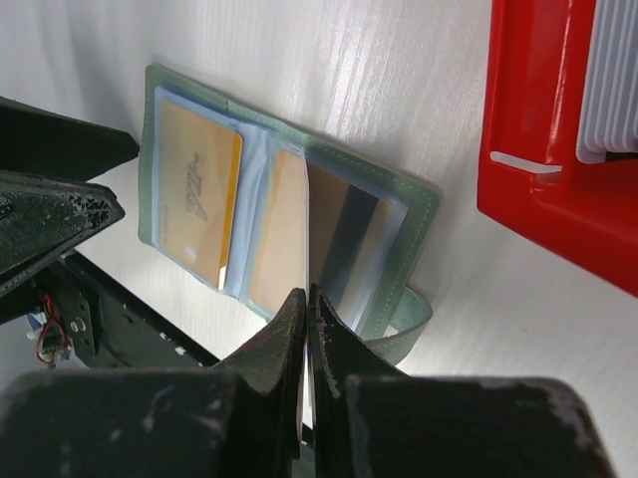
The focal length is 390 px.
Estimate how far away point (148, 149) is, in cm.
21.8
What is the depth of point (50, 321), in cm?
36.1
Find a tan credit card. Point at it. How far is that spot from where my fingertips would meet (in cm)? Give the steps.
Where the fingertips would meet: pixel (309, 295), depth ≈ 14.9 cm
Tan credit card: pixel (200, 151), depth ≈ 18.9 cm
Forward = object depth − fingertip depth = 18.9 − 14.9 = 4.0 cm
Right of the fingertips ≈ -5.4 cm
Down from the fingertips ≈ -6.4 cm
Straight-line distance = √(forward² + right² + down²) = √(4.0² + (-5.4)² + (-6.4)²) = 9.3 cm
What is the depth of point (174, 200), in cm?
21.5
